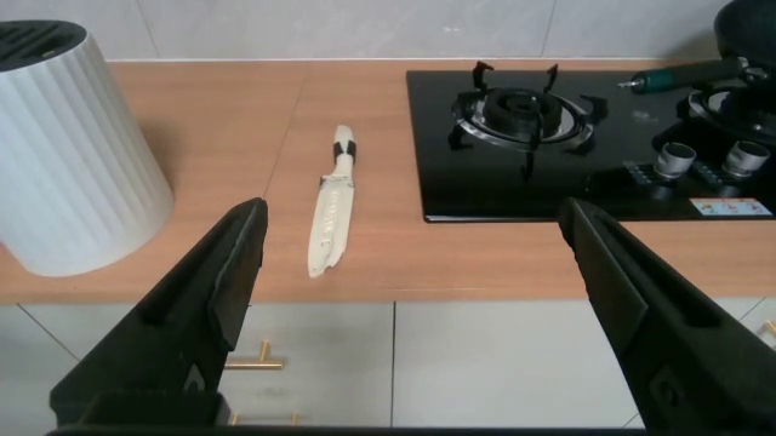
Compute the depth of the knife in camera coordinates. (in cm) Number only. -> 41.6
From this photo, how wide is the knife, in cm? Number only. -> 3.7
